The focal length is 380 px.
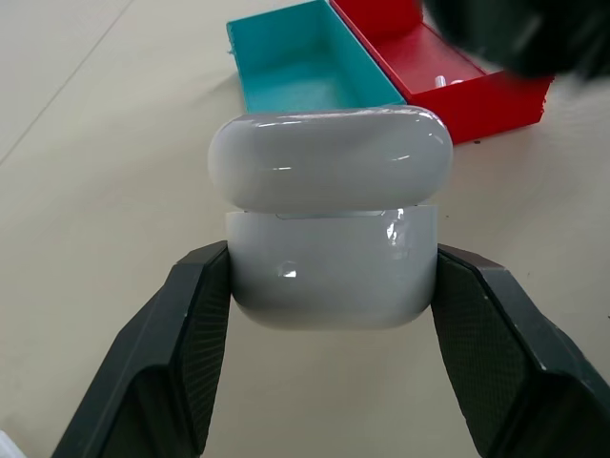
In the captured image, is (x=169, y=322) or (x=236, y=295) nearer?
(x=169, y=322)

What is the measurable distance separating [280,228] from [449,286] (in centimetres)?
4.0

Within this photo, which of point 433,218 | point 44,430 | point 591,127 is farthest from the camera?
point 591,127

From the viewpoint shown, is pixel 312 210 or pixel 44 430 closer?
pixel 312 210

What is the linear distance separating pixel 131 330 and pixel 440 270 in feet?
0.219

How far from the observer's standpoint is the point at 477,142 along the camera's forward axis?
0.205 m

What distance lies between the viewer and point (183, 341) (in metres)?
0.061

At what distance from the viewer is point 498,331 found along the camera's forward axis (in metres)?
0.065

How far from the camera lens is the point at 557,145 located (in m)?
0.194

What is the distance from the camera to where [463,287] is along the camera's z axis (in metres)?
0.078

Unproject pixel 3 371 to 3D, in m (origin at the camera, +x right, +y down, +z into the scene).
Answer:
(-0.137, 0.064, 0.169)

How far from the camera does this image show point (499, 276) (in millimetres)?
72

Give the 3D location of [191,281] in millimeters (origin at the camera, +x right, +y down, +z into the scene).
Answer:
(-22, 10, 74)

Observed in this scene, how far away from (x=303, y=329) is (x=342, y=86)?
0.735 feet

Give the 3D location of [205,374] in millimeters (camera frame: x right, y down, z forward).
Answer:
(-19, 27, 71)

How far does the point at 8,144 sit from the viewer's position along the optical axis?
326 mm

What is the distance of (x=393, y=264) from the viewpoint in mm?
82

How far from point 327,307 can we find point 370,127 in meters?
0.040

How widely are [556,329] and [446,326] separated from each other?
1.04 inches

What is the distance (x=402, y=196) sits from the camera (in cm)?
8.1

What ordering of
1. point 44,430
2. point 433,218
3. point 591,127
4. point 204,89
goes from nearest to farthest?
1. point 433,218
2. point 44,430
3. point 591,127
4. point 204,89

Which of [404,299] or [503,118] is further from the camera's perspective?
[503,118]

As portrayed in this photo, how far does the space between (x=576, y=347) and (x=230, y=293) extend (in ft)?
0.228
